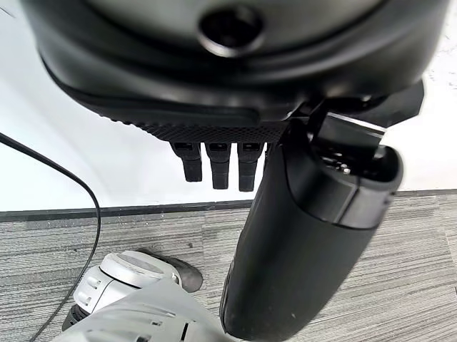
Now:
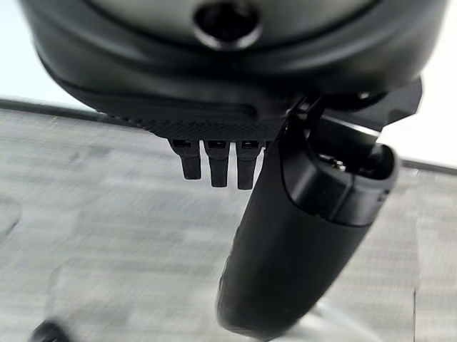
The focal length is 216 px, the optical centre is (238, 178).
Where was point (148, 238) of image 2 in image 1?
hidden
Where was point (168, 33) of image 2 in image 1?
on the gripper
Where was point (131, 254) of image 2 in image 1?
hidden
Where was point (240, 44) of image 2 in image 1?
moved
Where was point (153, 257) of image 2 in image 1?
hidden
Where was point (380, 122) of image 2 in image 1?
on the gripper
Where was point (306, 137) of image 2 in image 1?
on the gripper
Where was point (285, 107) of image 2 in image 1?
on the gripper
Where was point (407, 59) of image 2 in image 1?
on the gripper
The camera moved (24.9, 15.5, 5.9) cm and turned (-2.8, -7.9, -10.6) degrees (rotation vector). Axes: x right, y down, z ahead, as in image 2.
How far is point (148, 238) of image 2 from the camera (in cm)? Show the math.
Same point in image 1: hidden, so can't triangulate
Depth ~ 52.4 cm
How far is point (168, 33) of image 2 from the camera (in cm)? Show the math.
Same point in image 1: it moves with the camera, so can't triangulate
Depth ~ 3.4 cm
